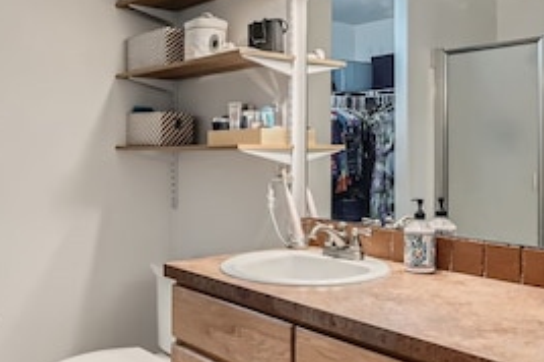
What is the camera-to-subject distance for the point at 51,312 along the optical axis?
8.69ft

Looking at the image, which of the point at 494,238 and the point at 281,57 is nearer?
the point at 494,238

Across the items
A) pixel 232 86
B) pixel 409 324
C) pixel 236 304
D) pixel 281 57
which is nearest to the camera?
pixel 409 324

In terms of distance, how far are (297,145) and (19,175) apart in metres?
1.18

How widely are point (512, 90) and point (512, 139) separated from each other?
13cm

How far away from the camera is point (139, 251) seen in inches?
114

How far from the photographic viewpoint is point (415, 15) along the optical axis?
75.1 inches

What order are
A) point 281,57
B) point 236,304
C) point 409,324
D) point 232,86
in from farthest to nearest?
point 232,86
point 281,57
point 236,304
point 409,324

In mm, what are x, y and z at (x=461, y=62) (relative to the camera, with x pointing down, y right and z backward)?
(-351, 556, -1800)

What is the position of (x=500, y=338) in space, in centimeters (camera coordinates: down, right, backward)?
(29, 42, -114)

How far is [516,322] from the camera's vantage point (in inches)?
49.1

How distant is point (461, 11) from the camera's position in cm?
179

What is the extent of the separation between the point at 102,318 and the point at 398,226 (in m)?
1.53

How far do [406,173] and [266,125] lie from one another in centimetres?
57

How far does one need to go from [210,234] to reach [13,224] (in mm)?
816

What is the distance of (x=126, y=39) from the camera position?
280cm

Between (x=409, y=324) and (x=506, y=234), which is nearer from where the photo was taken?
(x=409, y=324)

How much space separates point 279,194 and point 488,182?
84 cm

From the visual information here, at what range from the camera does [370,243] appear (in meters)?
2.00

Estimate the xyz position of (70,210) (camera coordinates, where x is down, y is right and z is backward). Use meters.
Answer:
(0.12, -0.88, -2.69)

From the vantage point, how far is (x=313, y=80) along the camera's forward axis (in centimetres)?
222

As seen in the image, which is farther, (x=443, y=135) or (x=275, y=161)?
(x=275, y=161)

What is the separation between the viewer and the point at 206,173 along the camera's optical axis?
2735 mm
